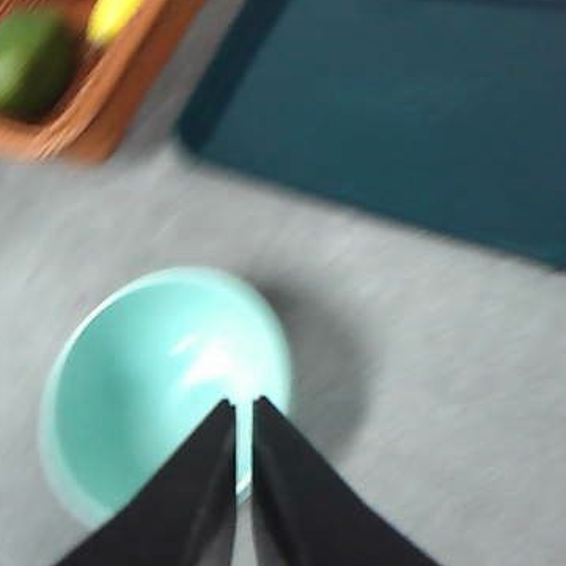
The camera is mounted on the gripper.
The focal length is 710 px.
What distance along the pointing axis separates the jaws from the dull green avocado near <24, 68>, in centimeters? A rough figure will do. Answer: 37
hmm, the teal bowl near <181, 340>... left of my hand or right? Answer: left
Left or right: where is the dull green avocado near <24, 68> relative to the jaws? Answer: left
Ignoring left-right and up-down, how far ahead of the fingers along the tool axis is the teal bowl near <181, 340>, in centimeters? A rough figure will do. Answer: 23
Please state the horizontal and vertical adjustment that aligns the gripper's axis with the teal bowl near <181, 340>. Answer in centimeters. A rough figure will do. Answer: 3 left, 11 down
